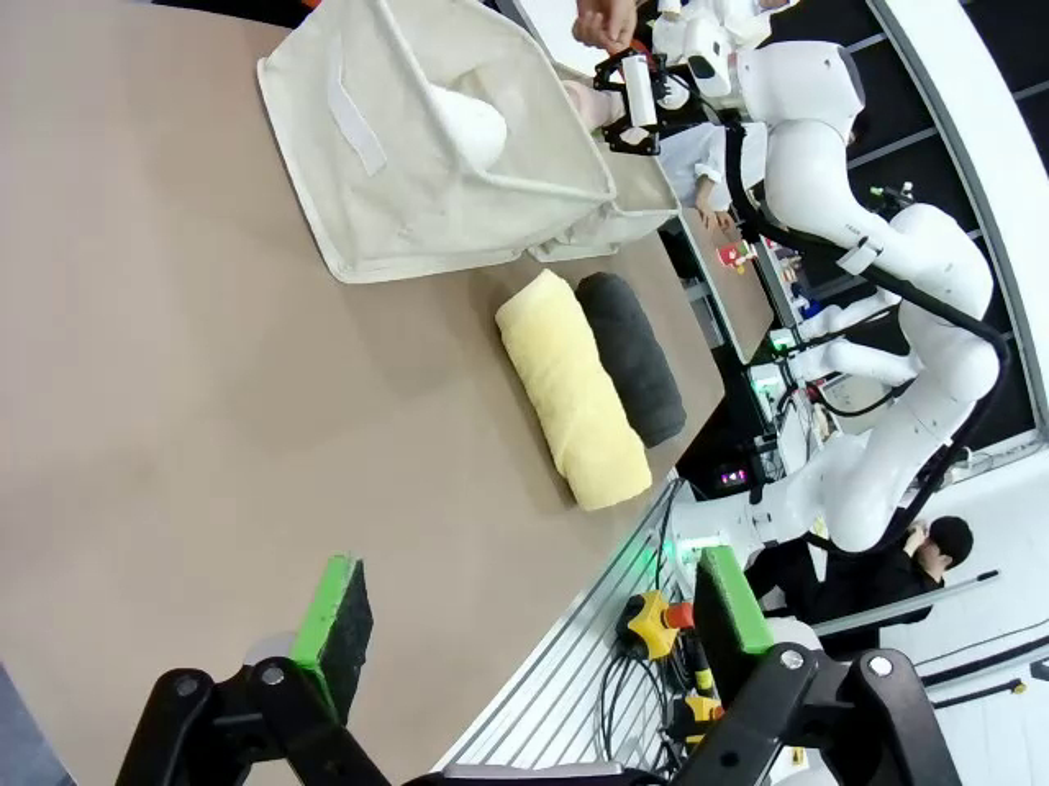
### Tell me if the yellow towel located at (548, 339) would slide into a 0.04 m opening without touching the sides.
Nope

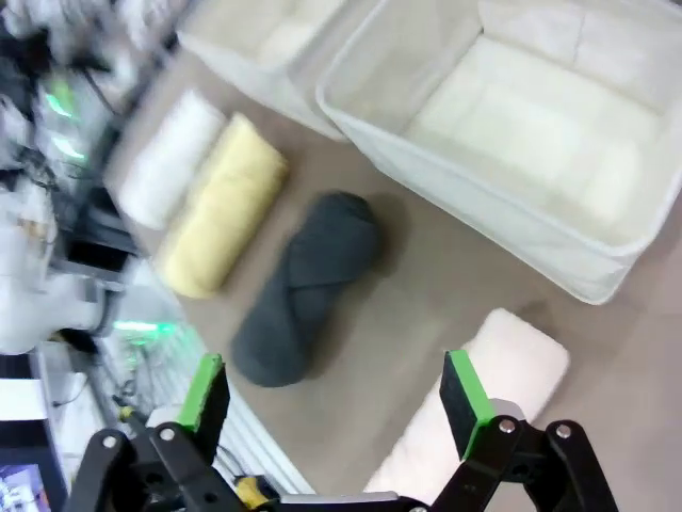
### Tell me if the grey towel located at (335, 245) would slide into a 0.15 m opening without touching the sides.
Yep

